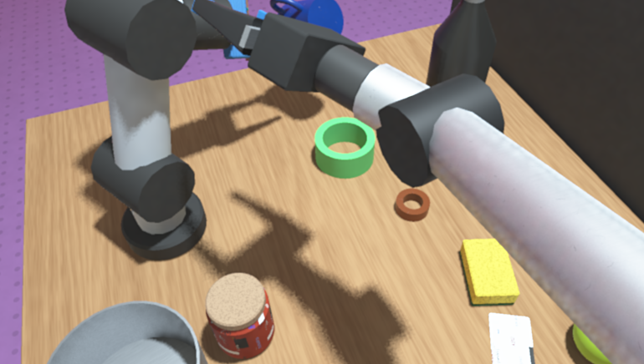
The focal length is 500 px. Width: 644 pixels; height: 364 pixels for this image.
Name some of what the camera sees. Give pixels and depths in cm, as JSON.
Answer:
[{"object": "sponge", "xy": [488, 273], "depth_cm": 68.6}, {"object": "card", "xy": [512, 346], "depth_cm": 64.9}, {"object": "jar", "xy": [240, 315], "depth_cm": 58.7}]

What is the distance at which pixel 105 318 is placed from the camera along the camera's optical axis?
60.8 centimetres

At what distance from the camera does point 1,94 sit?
212.5 cm

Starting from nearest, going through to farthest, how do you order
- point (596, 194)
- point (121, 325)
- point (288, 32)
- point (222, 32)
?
point (288, 32) → point (222, 32) → point (121, 325) → point (596, 194)

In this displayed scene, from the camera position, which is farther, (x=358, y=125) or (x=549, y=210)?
(x=358, y=125)

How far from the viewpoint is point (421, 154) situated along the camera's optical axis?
38.4cm

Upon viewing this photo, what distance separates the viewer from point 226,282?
0.616 metres

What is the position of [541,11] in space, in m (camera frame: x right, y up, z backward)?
(0.386, 0.301, -0.875)

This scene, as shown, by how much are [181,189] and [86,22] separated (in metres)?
0.244

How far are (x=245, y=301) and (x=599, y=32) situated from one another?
0.664 m

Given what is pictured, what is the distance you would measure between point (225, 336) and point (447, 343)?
0.944 ft

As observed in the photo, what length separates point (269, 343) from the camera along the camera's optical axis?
0.656 m

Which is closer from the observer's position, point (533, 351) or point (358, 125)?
point (533, 351)

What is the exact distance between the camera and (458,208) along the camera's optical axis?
31.59 inches

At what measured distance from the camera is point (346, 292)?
709 millimetres

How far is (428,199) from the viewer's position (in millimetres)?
791

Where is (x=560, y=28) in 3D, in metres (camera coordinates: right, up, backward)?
(0.405, 0.260, -0.843)

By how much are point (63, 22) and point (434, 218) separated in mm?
2367
